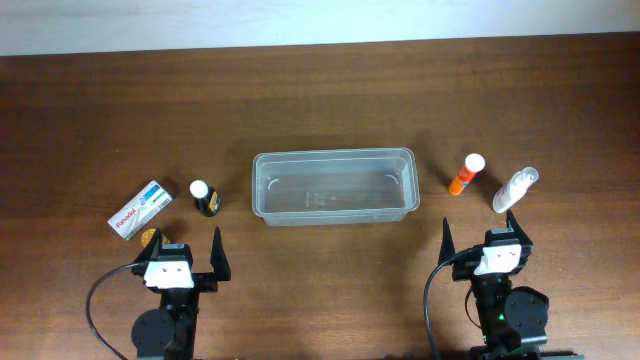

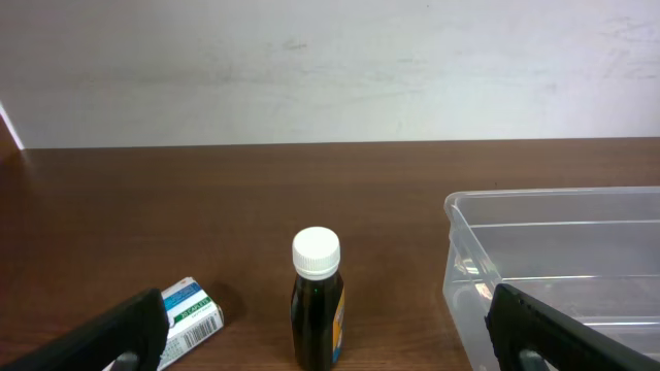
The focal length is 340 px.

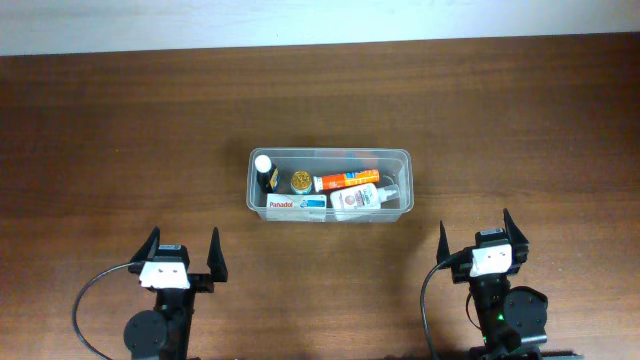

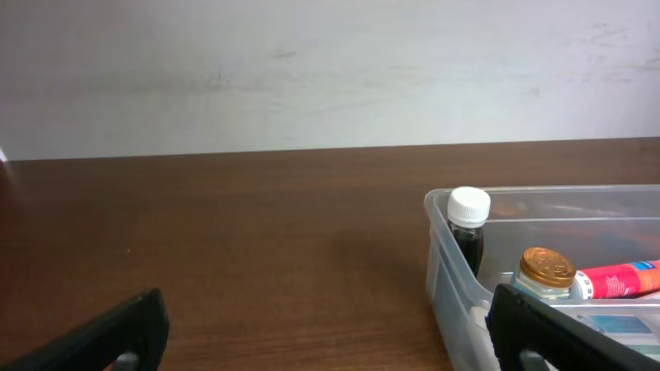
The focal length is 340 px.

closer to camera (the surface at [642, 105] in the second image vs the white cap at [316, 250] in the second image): The white cap at [316, 250] in the second image
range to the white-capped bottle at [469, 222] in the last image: 0.25 metres
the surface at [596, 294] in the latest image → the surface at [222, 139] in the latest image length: 0.57 metres
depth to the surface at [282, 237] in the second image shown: 0.39 metres
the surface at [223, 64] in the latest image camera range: 0.56 metres
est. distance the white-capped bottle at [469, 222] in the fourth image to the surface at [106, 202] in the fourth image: 0.49 metres
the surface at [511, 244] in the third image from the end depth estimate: 0.31 metres
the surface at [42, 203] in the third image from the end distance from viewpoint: 0.46 metres
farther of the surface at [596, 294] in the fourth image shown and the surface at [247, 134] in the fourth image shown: The surface at [247, 134] in the fourth image shown
